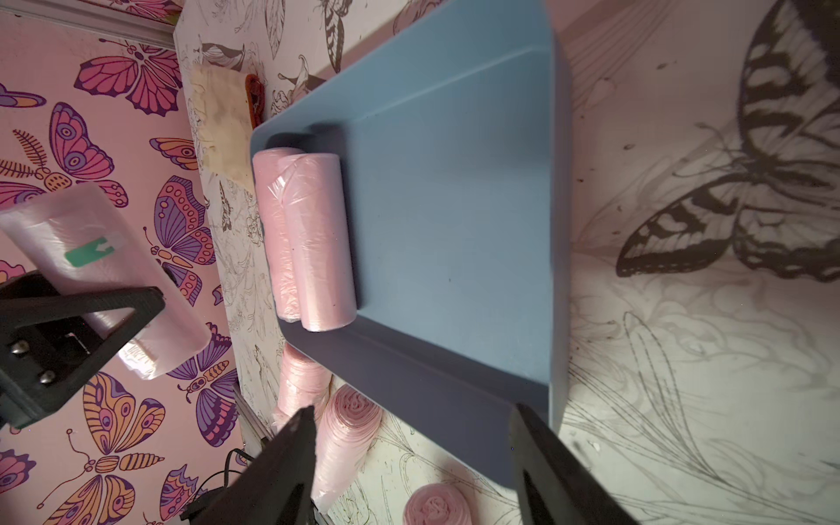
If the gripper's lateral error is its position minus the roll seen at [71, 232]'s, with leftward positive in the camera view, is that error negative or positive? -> Negative
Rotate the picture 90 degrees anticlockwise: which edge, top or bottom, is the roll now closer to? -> Bottom
